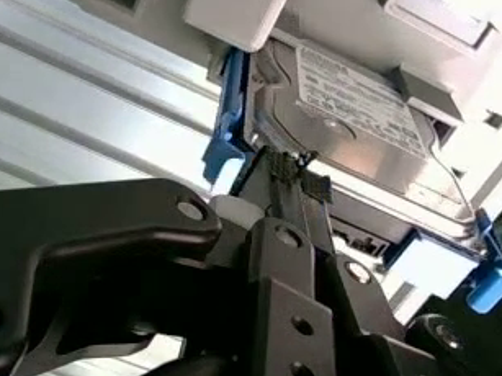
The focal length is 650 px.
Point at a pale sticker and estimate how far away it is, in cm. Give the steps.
Location: (367, 103)
Edge pixels: (297, 73), (416, 127)
Size in pixels = √((416 - 297)² + (127 - 73)²) = 131 px
Physical size ≈ 6.1 cm
Distance = focal length × physical size / size in pixels = 650 × 6.1 / 131 = 30.3 cm
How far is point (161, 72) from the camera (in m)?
0.358
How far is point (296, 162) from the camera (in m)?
0.169
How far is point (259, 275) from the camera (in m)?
0.111
